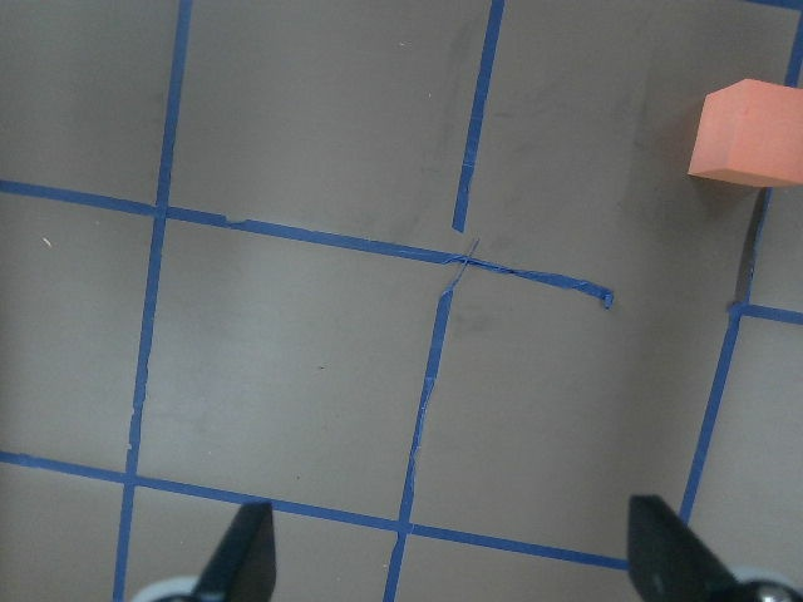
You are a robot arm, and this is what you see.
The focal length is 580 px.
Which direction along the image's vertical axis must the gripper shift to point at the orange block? Shift up, then it points at the orange block.
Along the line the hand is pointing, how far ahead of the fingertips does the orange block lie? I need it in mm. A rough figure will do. Something like 260 millimetres.
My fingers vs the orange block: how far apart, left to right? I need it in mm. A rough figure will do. That's 224 millimetres right.
